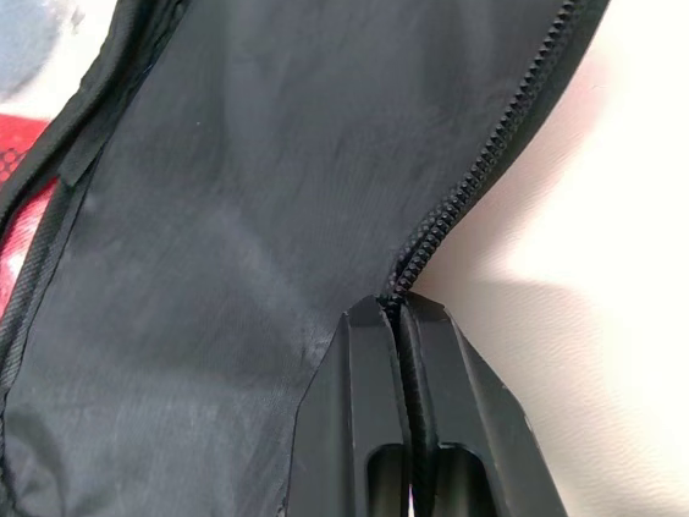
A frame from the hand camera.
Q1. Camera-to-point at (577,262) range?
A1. Approximately 99 mm.

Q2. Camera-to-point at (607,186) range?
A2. Approximately 100 mm.

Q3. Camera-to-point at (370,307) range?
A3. Approximately 82 mm.

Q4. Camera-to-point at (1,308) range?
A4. Approximately 147 mm.

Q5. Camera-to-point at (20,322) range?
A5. Approximately 145 mm.

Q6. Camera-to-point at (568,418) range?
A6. Approximately 92 mm.

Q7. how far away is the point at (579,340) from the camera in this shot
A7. Approximately 96 mm.

